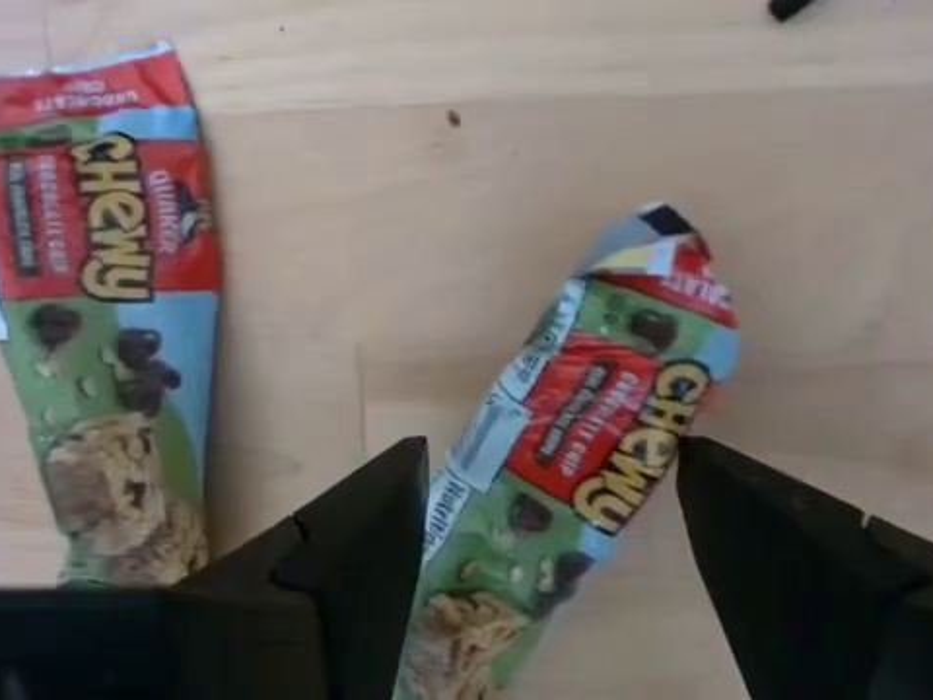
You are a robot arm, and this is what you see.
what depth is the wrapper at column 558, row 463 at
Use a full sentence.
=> Relative to the camera, the wrapper at column 558, row 463 sits at a depth of 10.6 cm.
